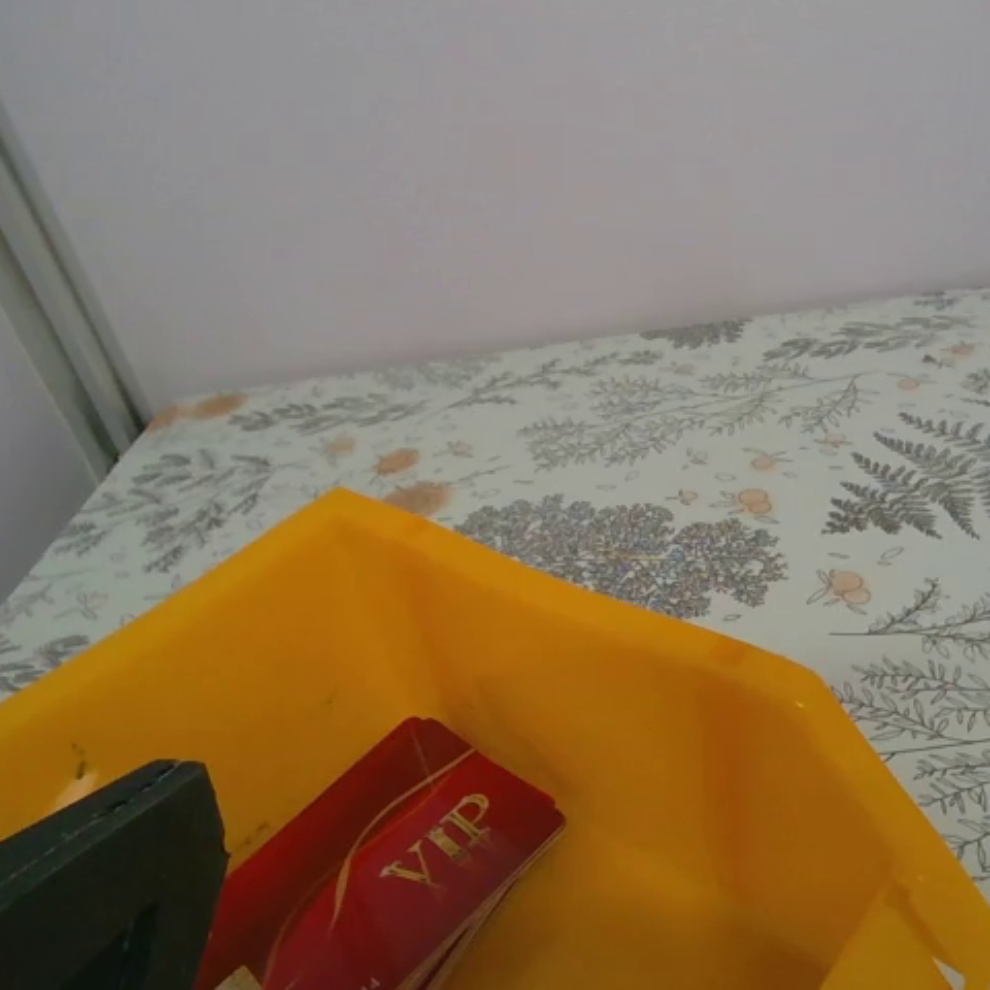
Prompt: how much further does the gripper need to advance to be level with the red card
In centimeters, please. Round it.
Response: 8 cm

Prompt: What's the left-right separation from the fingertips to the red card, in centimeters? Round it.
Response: 5 cm left

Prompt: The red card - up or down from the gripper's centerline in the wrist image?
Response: down

